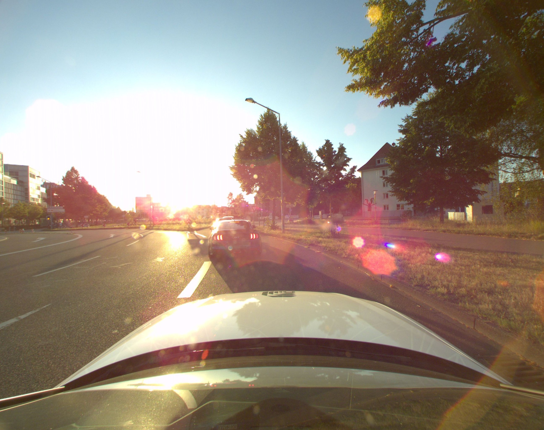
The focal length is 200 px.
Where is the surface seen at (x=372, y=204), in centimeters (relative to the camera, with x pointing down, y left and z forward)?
(-230, -2337, 4919)

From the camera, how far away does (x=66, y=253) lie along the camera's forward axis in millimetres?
8677

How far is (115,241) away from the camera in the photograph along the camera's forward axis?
1329cm

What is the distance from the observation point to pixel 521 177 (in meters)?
14.1

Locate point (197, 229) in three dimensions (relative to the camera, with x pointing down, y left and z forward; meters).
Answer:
(1.88, 9.41, 24.53)

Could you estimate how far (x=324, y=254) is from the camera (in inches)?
304

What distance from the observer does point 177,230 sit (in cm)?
2451

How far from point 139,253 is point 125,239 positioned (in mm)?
7920

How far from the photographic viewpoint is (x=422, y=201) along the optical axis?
1509cm

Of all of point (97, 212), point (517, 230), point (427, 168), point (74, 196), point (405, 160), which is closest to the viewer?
point (517, 230)

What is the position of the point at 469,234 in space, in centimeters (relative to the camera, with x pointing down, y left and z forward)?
(106, -1008, 1059)

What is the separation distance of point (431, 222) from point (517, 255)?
1200 cm

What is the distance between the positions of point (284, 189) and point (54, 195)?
63784mm

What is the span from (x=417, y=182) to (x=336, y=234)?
689cm

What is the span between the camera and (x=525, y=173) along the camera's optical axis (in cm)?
1590

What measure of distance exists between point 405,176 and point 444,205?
11.9ft

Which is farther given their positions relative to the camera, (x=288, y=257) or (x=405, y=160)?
(x=405, y=160)

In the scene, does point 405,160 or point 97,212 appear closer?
point 405,160

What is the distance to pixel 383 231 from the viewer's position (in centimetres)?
1394

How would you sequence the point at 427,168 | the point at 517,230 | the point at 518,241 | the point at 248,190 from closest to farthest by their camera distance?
the point at 518,241 < the point at 517,230 < the point at 427,168 < the point at 248,190

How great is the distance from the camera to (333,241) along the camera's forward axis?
392 inches

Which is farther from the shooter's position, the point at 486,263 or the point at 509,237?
the point at 509,237

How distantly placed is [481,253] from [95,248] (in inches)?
616
